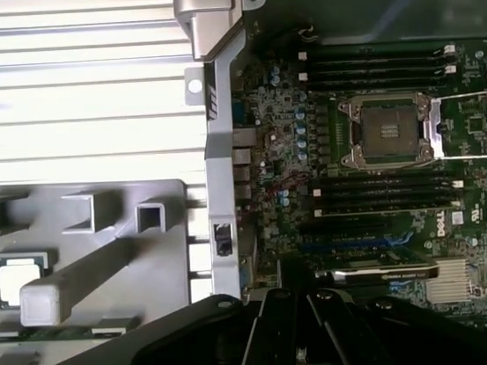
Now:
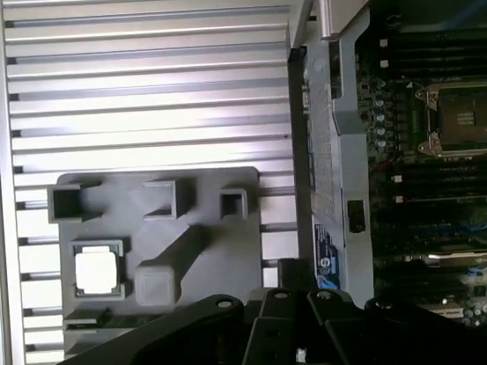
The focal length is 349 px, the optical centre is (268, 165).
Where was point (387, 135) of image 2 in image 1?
[310, 148]
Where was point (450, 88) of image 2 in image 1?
[374, 100]
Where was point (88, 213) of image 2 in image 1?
[13, 225]
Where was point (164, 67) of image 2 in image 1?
[90, 79]
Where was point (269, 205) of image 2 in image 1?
[195, 217]
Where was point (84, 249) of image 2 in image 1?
[9, 261]
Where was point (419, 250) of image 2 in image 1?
[329, 266]
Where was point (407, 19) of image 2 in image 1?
[323, 32]
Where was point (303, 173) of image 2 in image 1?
hidden
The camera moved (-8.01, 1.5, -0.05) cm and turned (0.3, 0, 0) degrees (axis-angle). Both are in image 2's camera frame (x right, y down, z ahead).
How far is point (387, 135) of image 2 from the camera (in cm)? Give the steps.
In image 1: (310, 148)
Lens distortion: small
Without the rotation = (310, 148) rotated by (-0.3, 0, 0) degrees = (310, 150)
Disparity in x = 310 − 387 = -77 px
Pixels from centre = 310 − 268 = 42 px
Depth = (focal length × move right − pixels from centre × move ahead) ÷ disparity = (349 × (-8.01) − 42 × (-0.05)) ÷ (-77) = (-2795.49 − (-2.1)) ÷ (-77) = -2793.39 ÷ (-77) = 36.3 cm
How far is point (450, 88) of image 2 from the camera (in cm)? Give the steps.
In image 1: (374, 100)
Lens distortion: small
Without the rotation = (374, 100) rotated by (-0.3, 0, 0) degrees = (374, 102)
Disparity in x = 374 − 450 = -76 px
Pixels from centre = 374 − 268 = 106 px
Depth = (focal length × move right − pixels from centre × move ahead) ÷ disparity = (349 × (-8.01) − 106 × (-0.05)) ÷ (-76) = (-2795.49 − (-5.3)) ÷ (-76) = -2790.19 ÷ (-76) = 36.7 cm
